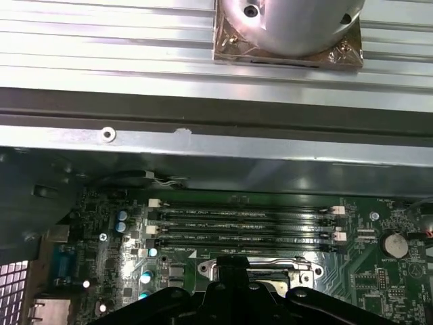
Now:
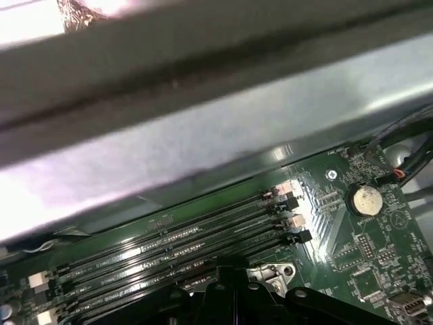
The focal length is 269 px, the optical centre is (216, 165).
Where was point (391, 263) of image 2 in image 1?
[397, 300]
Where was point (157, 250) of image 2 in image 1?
[231, 217]
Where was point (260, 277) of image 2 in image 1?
[296, 267]
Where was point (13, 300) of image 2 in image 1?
[126, 211]
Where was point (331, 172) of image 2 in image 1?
[375, 214]
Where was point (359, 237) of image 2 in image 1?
[379, 270]
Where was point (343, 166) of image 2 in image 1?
[385, 214]
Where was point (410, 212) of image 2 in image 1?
[426, 269]
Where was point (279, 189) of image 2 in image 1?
[335, 209]
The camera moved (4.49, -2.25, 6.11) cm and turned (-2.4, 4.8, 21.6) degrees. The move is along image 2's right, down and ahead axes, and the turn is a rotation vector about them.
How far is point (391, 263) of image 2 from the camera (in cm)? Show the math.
Match in image 1: (397, 300)
Lens distortion: small
Without the rotation = (397, 300) rotated by (2.4, -4.8, -21.6) degrees = (396, 213)
Shift in y = 213 − 263 = -50 px
Pixels from centre = 213 − 165 = 48 px
Depth = (focal length × move down − pixels from centre × move ahead) / shift = (269 × (-2.25) − 48 × 6.11) / (-50) = (-605.25 − 293.28) / (-50) = -898.53 / (-50) = 18.0 cm
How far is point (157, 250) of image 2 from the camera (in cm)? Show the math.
Match in image 1: (231, 217)
Lens distortion: small
Without the rotation = (231, 217) rotated by (2.4, -4.8, -21.6) degrees = (225, 201)
Shift in x = 225 − 157 = 68 px
Pixels from centre = 225 − 216 = 9 px
Depth = (focal length × move right − pixels from centre × move ahead) / shift = (269 × 4.49 − 9 × 6.11) / 68 = (1207.81 − 54.99) / 68 = 1152.82 / 68 = 17.0 cm
